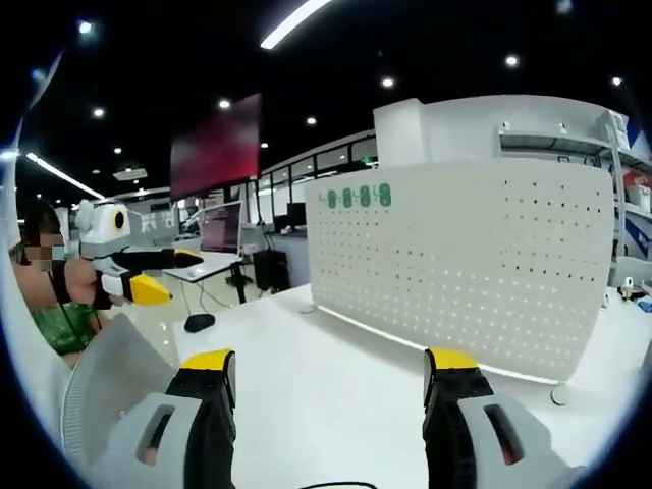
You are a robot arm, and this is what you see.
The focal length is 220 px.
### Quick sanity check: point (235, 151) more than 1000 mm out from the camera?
No.

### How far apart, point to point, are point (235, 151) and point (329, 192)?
Approx. 442 mm.

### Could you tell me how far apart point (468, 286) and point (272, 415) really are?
Approx. 380 mm.

